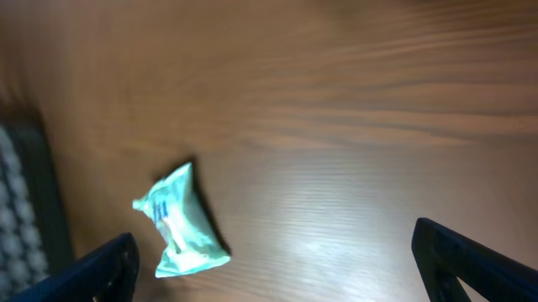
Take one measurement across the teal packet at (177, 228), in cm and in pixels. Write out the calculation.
True size ≈ 10.8 cm
Edges: (158, 182), (195, 271)
Size in pixels = √((195 - 158)² + (271 - 182)²) = 96 px
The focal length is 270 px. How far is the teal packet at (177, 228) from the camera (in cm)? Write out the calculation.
Depth = focal length × true size / size in pixels = 270 × 10.8 / 96 = 30.4 cm
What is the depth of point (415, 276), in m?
0.26
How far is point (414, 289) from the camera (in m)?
0.26
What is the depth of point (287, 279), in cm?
30.4
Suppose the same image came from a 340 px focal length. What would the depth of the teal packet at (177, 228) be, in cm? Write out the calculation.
Depth = focal length × true size / size in pixels = 340 × 10.8 / 96 = 38.3 cm
